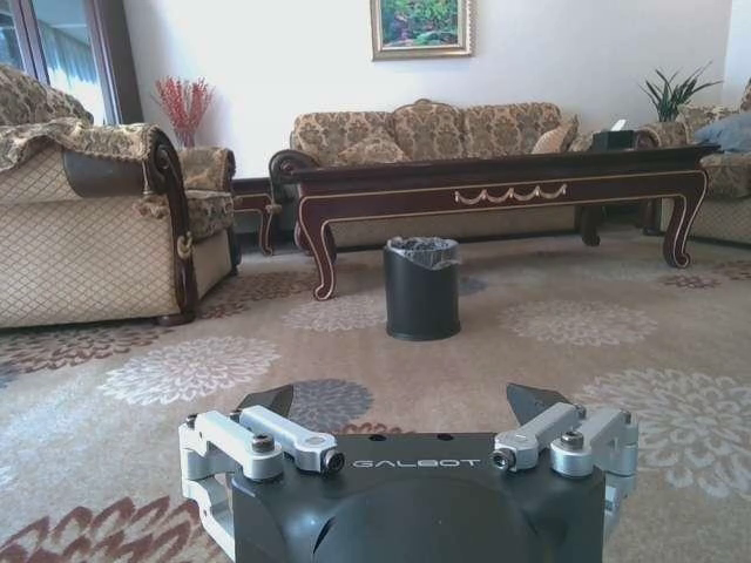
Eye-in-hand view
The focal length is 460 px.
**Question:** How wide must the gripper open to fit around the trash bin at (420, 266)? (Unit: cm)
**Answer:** 20.6 centimetres.

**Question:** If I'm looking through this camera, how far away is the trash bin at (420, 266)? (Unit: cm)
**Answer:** 126.7 centimetres.

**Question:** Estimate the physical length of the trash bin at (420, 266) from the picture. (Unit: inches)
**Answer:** 11.5 inches.

